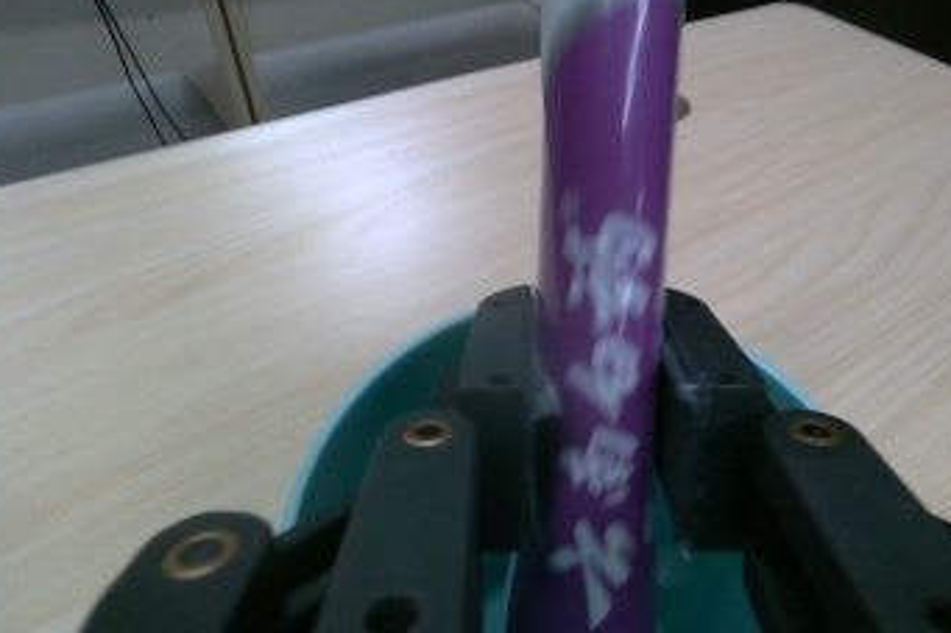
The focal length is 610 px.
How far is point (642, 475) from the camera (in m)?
0.084
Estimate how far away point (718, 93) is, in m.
0.399
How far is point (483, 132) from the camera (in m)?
0.344
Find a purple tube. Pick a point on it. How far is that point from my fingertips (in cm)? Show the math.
Where the fingertips would meet: pixel (585, 333), depth ≈ 11.2 cm
Purple tube: pixel (609, 327), depth ≈ 8.1 cm
Forward = object depth − fingertip depth = 8.1 − 11.2 = -3.1 cm
Right of the fingertips ≈ 0.0 cm
Down from the fingertips ≈ -0.3 cm
Straight-line distance = √(forward² + right² + down²) = √((-3.1)² + 0.0² + (-0.3)²) = 3.1 cm
